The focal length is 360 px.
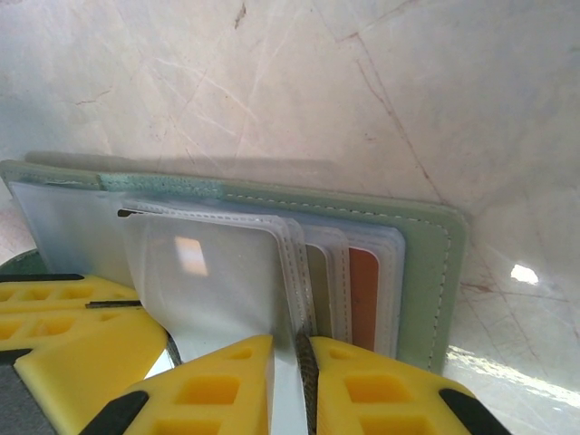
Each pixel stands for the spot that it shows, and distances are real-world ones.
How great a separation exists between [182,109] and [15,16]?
5.9 centimetres

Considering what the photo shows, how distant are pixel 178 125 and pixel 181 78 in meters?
0.012

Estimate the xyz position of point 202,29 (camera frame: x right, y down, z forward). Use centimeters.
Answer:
(-1.8, -4.1, 7.6)

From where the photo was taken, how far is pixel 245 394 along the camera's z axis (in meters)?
0.062

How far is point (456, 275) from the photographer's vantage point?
7.7cm

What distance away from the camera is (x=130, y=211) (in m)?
0.102

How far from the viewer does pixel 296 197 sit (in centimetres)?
8.6

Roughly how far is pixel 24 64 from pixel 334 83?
0.324ft

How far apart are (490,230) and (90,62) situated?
0.106 m

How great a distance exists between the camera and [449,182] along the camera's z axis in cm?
6.9

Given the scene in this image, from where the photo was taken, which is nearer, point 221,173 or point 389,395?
point 389,395

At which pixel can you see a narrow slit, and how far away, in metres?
(288, 362), 0.096 metres

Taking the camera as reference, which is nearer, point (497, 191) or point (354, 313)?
point (497, 191)

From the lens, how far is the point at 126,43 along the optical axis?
87 millimetres

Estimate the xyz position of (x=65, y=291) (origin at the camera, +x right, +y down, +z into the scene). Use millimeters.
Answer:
(-76, 25, 121)

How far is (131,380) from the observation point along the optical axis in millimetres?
107

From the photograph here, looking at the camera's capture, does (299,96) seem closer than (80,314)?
Yes

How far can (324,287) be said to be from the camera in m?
0.083
